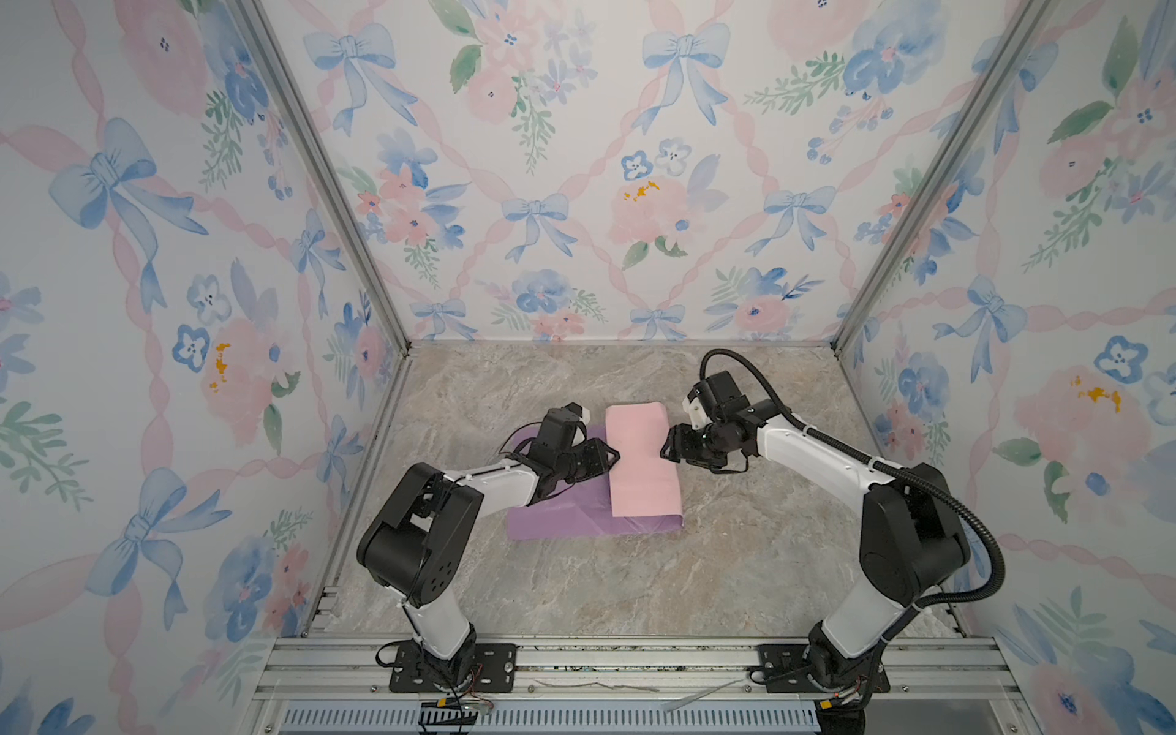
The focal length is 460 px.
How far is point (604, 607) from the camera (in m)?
0.82
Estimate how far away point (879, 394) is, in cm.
112.4
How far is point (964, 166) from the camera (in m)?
0.88
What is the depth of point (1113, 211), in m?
0.61
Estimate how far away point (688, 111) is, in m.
0.85
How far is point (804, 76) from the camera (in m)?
0.81
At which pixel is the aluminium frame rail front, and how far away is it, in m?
(554, 669), 0.770 m
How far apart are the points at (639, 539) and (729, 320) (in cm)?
65.1
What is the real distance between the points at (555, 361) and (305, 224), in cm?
60.9
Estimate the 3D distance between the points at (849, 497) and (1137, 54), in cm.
69.6
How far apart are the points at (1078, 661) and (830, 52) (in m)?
1.02
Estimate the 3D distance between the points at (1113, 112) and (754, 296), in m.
0.64
